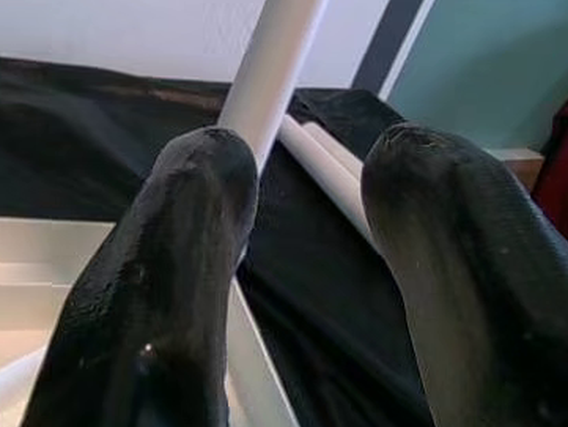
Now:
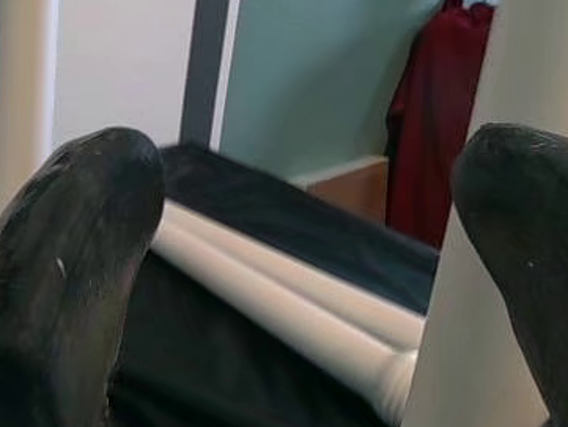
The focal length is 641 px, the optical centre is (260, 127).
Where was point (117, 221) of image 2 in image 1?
on the gripper
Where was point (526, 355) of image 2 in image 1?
on the gripper
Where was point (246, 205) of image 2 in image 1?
hidden
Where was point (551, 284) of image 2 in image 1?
on the gripper
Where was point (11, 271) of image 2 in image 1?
on the gripper
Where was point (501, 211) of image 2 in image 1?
on the gripper
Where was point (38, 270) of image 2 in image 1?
on the gripper
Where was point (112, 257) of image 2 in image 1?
on the gripper
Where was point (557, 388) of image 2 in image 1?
on the gripper
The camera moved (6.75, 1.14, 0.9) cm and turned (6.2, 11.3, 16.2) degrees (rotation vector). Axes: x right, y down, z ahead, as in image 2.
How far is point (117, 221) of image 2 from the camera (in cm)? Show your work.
Match in image 1: it moves with the camera, so can't triangulate
Estimated depth ≈ 7.9 cm
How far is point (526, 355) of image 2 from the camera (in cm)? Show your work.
Match in image 1: it moves with the camera, so can't triangulate
Estimated depth ≈ 8.2 cm
